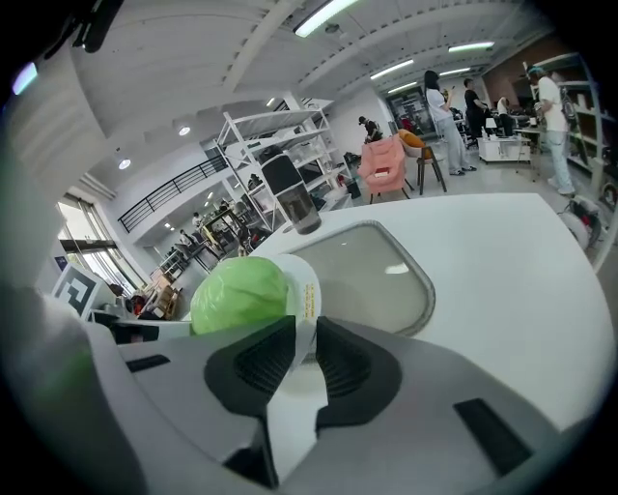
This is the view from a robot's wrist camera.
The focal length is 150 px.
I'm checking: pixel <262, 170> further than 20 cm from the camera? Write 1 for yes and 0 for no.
1
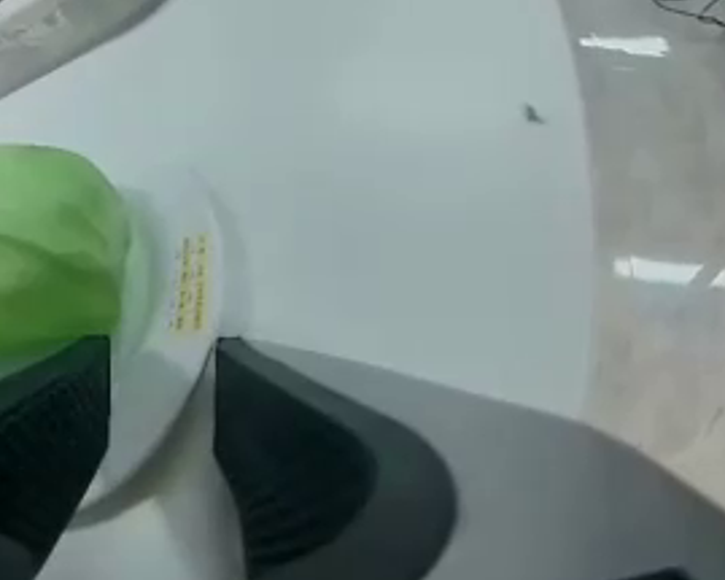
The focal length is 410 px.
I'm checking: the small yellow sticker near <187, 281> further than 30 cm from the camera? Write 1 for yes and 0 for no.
0
